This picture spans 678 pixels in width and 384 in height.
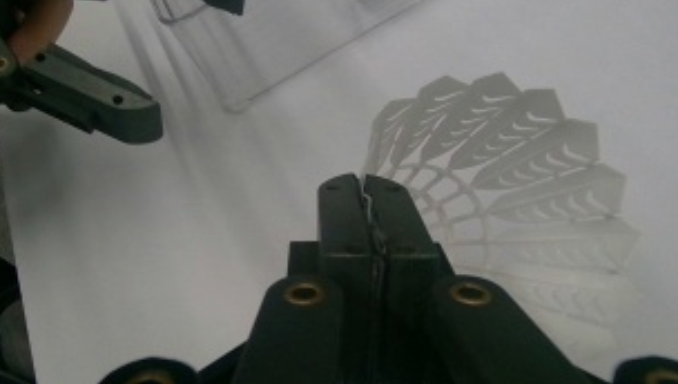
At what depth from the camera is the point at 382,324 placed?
0.08 metres

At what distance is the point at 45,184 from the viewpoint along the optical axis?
0.30m

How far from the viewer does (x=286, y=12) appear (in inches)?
12.43

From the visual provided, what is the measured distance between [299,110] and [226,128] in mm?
46

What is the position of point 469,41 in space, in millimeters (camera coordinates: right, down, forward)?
(74, -86, 277)

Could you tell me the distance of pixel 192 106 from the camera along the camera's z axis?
0.984 ft

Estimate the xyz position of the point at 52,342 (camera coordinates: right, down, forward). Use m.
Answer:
(-0.153, 0.080, 0.252)

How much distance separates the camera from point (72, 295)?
26.1cm

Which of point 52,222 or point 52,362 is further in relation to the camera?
point 52,222

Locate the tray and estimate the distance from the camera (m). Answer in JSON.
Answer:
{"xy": [293, 50], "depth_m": 0.301}

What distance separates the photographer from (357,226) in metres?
0.09

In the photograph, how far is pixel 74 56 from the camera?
0.15 meters

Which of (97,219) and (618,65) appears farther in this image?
(97,219)

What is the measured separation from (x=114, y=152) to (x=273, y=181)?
11.1cm

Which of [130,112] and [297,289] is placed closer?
[297,289]

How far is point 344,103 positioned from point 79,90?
0.519ft

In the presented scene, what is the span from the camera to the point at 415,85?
10.71 inches

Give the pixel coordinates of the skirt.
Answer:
(502, 184)

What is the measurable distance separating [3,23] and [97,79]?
7.9 cm
